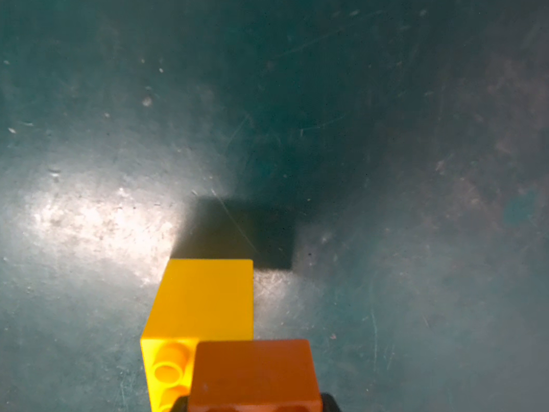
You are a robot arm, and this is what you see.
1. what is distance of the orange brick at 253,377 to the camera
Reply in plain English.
Roughly 8.1 cm.
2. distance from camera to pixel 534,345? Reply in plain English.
It's roughly 15.9 cm from the lens.
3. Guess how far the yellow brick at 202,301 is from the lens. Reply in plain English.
The yellow brick at 202,301 sits about 10.6 cm away.
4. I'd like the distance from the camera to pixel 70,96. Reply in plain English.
Somewhere near 10.4 cm.
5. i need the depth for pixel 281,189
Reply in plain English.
Approximately 12.1 cm.
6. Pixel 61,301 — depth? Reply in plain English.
Roughly 13.3 cm from the viewpoint.
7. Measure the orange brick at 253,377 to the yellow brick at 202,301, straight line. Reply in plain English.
They're about 3.2 cm apart.
